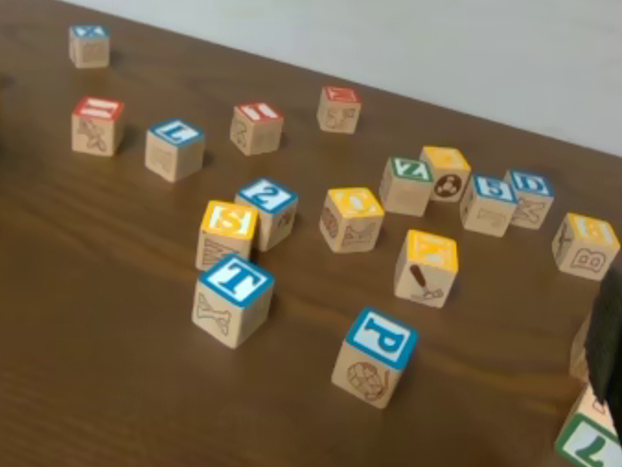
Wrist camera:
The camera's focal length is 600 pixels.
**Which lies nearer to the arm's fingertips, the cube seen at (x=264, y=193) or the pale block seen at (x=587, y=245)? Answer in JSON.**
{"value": "cube"}

